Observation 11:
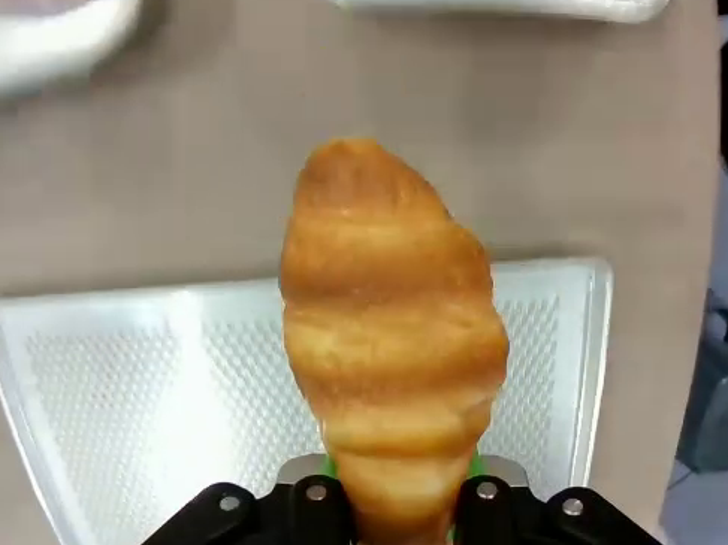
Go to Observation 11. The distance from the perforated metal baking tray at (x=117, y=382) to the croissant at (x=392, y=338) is 28.1 centimetres.
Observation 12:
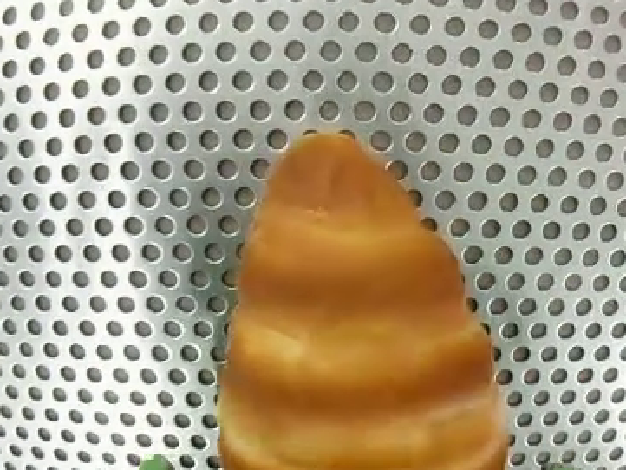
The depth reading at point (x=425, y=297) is 12.5 centimetres.
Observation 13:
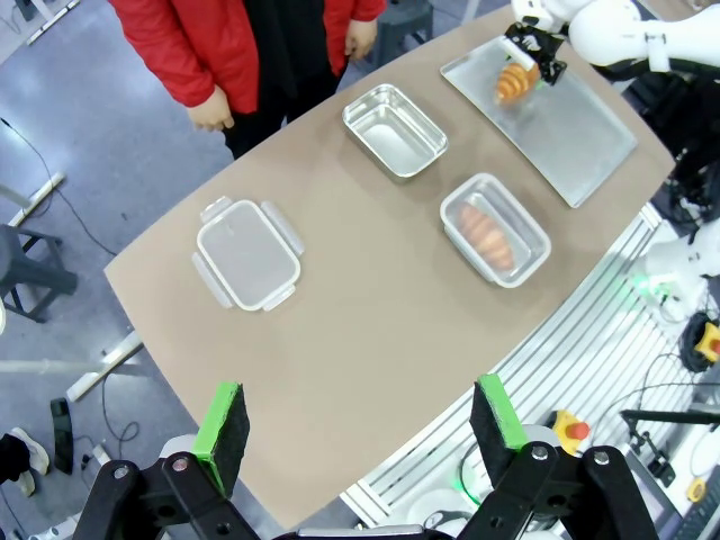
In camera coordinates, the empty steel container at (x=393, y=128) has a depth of 76.3 centimetres.
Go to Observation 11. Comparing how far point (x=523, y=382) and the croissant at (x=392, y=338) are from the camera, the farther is point (x=523, y=382).
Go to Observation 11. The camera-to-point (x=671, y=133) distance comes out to 28.7 centimetres.
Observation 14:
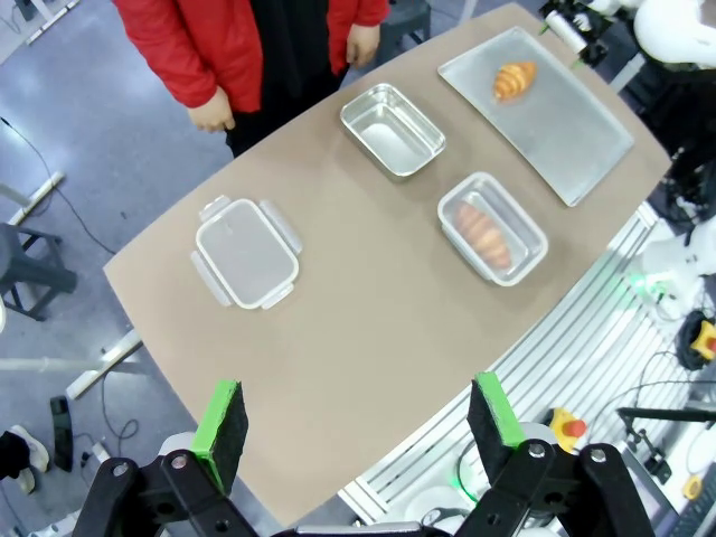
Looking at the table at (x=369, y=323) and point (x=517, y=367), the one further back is point (x=517, y=367).
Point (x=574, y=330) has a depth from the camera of 83.0 centimetres.
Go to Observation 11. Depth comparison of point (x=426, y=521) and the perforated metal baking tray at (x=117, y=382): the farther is the perforated metal baking tray at (x=117, y=382).
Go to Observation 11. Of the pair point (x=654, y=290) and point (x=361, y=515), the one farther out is point (x=654, y=290).
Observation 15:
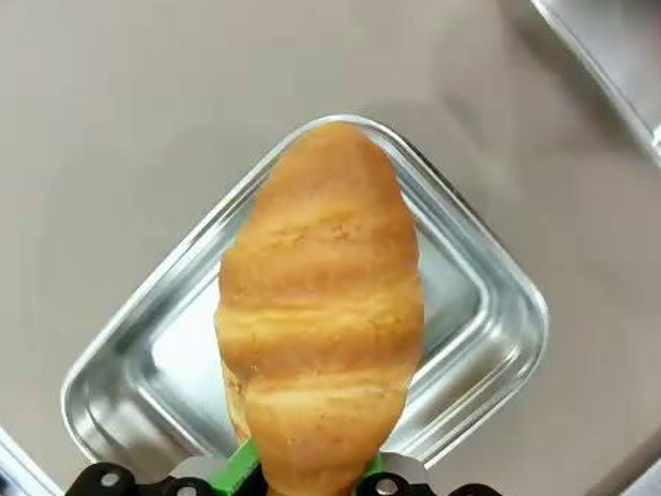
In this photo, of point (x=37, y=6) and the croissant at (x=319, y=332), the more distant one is point (x=37, y=6).
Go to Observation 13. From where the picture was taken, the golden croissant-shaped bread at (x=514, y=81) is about 75.8 centimetres away.
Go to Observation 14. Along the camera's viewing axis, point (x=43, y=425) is 139.6 centimetres out.
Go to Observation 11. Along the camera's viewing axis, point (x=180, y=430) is 33.1 centimetres out.
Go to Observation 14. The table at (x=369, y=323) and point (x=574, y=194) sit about 50.0 centimetres from each other.
